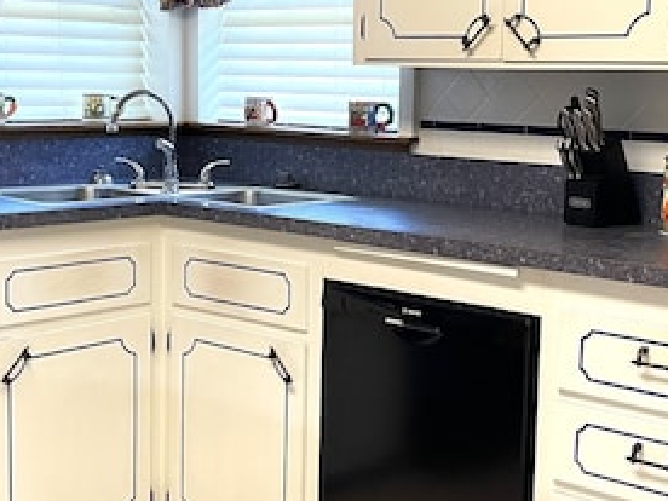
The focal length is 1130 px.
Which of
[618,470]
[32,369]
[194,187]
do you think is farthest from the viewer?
[194,187]

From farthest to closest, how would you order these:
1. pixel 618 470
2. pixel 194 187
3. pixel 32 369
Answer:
pixel 194 187 > pixel 32 369 > pixel 618 470

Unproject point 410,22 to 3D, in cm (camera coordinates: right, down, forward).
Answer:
(19, -58, 286)

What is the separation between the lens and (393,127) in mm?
3267

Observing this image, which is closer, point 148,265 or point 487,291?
point 487,291

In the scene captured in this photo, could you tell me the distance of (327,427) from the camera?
2.73 m

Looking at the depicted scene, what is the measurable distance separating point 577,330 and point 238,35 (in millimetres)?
1866

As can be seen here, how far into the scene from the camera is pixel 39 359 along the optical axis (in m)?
2.81

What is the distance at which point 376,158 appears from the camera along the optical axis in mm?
3290

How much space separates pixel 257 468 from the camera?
2.90m

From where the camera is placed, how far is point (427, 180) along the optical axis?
3180mm

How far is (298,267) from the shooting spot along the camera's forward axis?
2.73m

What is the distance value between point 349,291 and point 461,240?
0.34 metres

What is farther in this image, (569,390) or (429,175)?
(429,175)

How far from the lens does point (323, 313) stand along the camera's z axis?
2.70 meters

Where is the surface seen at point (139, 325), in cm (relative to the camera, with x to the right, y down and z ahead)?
(-52, 20, 302)

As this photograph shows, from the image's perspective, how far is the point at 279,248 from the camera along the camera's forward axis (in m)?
2.77

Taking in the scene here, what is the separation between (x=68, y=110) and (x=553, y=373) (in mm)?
1939

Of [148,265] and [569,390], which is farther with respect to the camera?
[148,265]

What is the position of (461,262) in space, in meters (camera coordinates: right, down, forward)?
(0.27, 0.03, 2.43)

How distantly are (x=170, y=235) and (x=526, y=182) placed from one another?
95 centimetres

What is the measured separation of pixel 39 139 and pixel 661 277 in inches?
80.4

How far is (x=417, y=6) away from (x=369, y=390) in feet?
3.20
